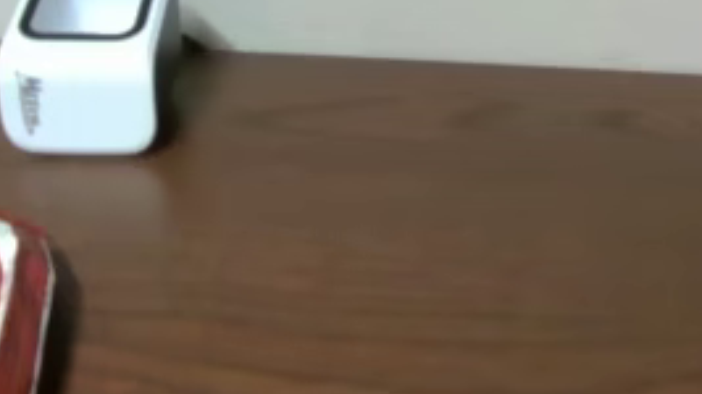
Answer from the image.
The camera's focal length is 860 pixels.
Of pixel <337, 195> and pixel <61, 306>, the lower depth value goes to pixel <61, 306>.
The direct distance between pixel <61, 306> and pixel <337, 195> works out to 6.0 inches.
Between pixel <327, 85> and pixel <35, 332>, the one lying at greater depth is pixel <327, 85>.
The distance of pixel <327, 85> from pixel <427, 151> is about 4.3 inches.
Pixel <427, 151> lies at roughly 19.8 inches from the camera.
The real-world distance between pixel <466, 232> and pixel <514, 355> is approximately 3.6 inches.
